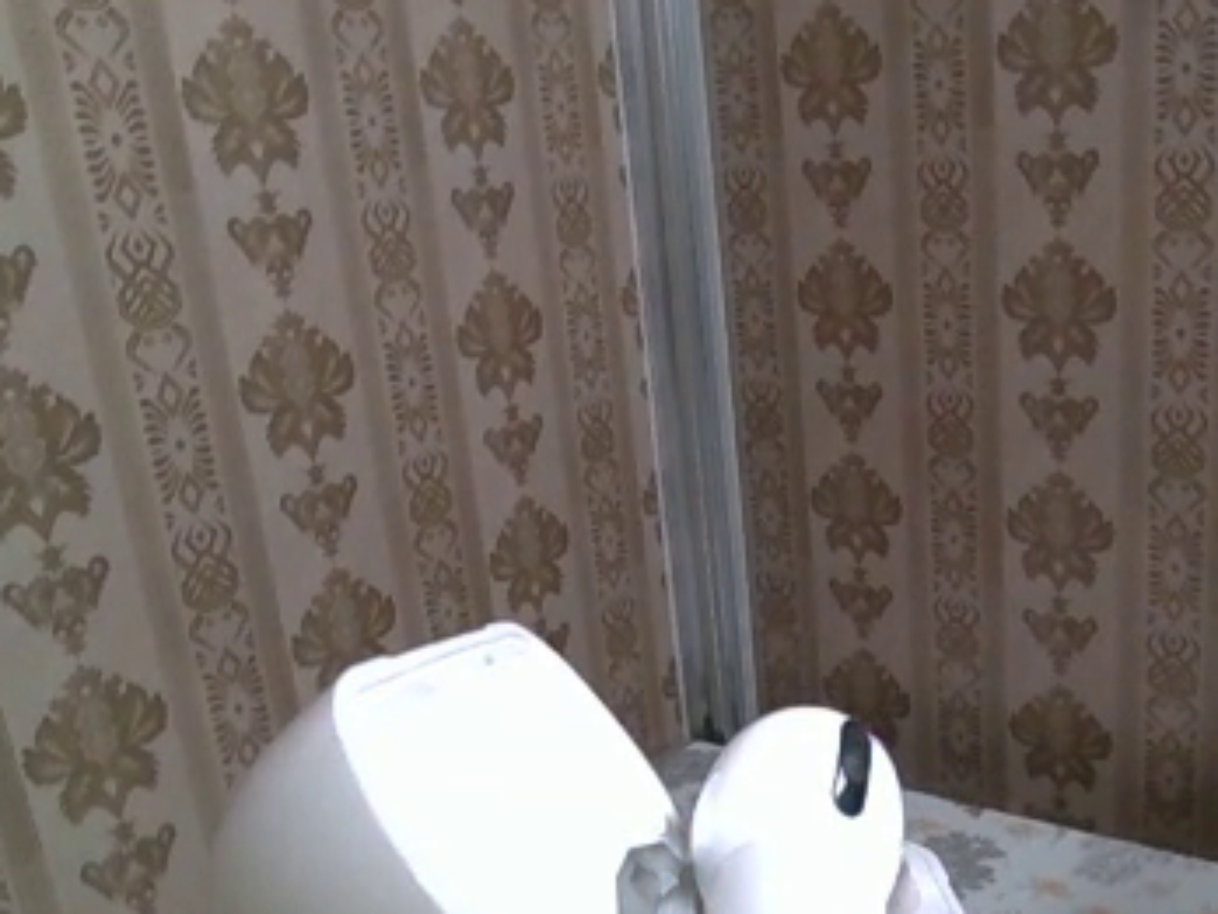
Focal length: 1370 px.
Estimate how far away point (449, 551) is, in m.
0.780
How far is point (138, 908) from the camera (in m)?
0.641
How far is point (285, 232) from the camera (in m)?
0.664
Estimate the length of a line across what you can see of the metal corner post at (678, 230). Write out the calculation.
True size ≈ 5.5 cm
Endpoints: (634, 234), (717, 228)
Apparent size = √((717 − 634)² + (234 − 228)²) = 83 px
